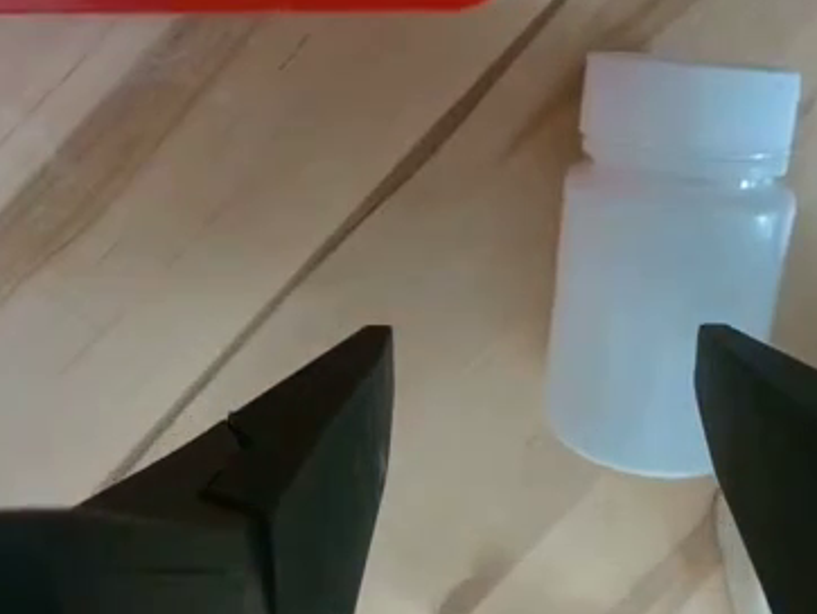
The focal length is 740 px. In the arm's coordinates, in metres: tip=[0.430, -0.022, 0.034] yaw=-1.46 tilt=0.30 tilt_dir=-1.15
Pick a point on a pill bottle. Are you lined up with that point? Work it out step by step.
Pill bottle: pixel (669, 256)
Spot straight below the gripper: (484, 277)
Gap right in the image ≈ 0.021 m
Gap up in the image ≈ 0.013 m
Image right, in the arm's axes = (cos(yaw), sin(yaw)) = (cos(-1.46), sin(-1.46)) = (0.111, -0.994)
Image up, in the arm's axes = (-sin(yaw), cos(yaw)) = (0.994, 0.111)
Move = gap right × image right + gap up × image up = 0.021 × (0.111, -0.994) + 0.013 × (0.994, 0.111) = (0.015, -0.019) m
Goal = tip + move = (0.430, -0.022) + (0.015, -0.019) = (0.445, -0.041) m
Distance to move = √(0.015² + (-0.019)²) = 0.024 m
Lined up (within 0.02 m)? 0.024 ≥ 0.02, so no
